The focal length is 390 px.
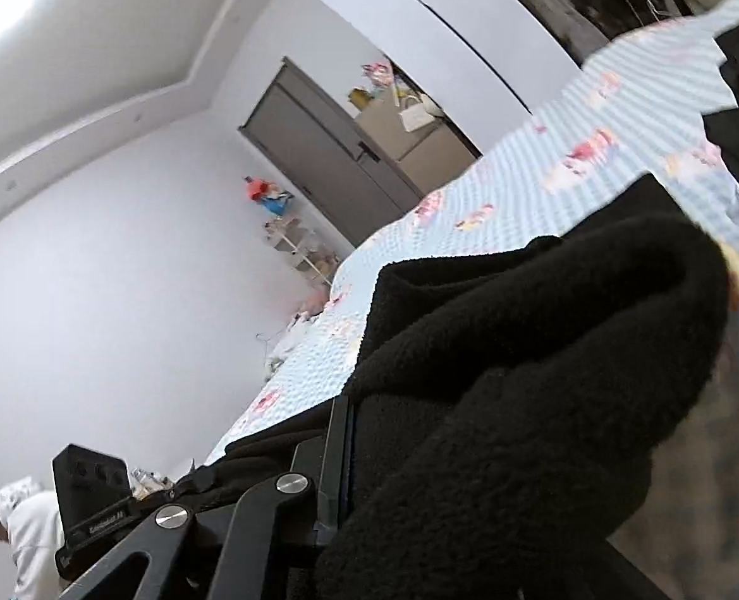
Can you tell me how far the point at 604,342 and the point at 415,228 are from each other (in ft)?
3.995

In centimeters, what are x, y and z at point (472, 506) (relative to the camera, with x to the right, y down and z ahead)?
(1.7, 3.4, 5.6)

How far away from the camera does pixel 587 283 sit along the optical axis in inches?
2.89

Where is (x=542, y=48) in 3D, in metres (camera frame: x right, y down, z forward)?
(0.897, -1.307, 1.551)

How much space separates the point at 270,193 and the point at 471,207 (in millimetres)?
2345

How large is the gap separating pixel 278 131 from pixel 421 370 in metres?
3.287

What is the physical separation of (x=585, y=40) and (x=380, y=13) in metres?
1.131

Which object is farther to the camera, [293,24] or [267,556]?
[293,24]

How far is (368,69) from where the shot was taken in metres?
2.198

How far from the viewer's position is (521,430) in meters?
0.061

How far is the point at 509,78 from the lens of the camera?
1.716 meters

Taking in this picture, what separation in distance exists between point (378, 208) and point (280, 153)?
983mm

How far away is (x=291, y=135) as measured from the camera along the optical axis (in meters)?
2.929

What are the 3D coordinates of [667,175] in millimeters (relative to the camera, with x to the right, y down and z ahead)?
(427, -181, 413)

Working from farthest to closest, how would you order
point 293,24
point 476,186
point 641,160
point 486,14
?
point 293,24 → point 486,14 → point 476,186 → point 641,160

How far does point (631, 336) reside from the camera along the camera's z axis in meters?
0.060

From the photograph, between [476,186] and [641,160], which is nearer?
[641,160]

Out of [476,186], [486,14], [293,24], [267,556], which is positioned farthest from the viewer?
[293,24]

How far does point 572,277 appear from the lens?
0.248ft

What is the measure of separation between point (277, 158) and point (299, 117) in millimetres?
449

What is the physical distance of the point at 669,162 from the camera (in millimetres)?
425

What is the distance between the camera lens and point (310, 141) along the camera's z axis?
289.8 centimetres

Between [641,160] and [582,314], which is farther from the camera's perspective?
[641,160]
